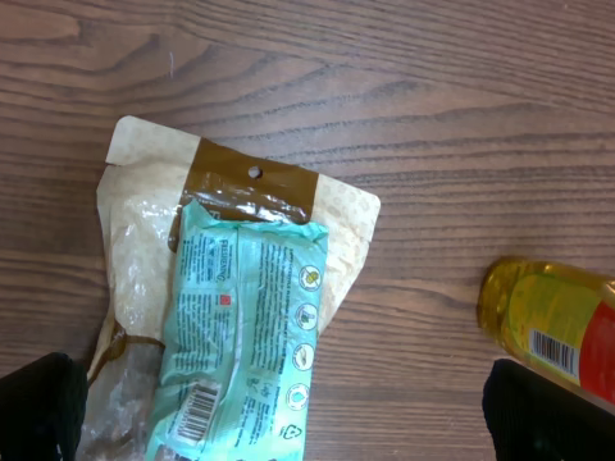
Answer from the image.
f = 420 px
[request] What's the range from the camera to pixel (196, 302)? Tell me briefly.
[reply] The camera is 197 millimetres from pixel (196, 302).
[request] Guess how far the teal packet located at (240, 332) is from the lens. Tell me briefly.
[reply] 199 millimetres from the camera.
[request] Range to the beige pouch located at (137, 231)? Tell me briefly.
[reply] Looks like 202 millimetres.
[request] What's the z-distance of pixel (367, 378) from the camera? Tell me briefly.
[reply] It's roughly 270 millimetres from the lens.
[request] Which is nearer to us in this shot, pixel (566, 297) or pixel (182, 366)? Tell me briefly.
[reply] It looks like pixel (182, 366) is nearer.
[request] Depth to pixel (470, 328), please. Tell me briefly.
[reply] About 282 millimetres.
